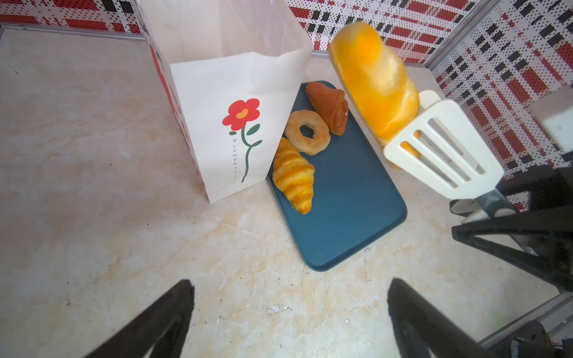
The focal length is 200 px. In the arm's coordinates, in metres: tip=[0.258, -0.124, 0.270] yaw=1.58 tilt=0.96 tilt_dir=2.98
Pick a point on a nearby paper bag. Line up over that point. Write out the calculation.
Nearby paper bag: at (217, 93)
Spot straight below the gripper: (250, 289)
Gap right in the picture ≈ -0.052 m
Gap up in the picture ≈ 0.128 m
Picture right, in the arm's axes = (cos(yaw), sin(yaw)) = (cos(1.58), sin(1.58)) = (-0.009, 1.000)
Picture up, in the arm's axes = (-sin(yaw), cos(yaw)) = (-1.000, -0.009)
Move = gap right × picture right + gap up × picture up = -0.052 × (-0.009, 1.000) + 0.128 × (-1.000, -0.009) = (-0.128, -0.053) m
Target = tip + move = (0.258, -0.124) + (-0.128, -0.053) = (0.130, -0.177) m
Distance to move = √((-0.128)² + (-0.053)²) = 0.139 m
Already lined up (within 0.02 m)? 0.139 ≥ 0.02, so no
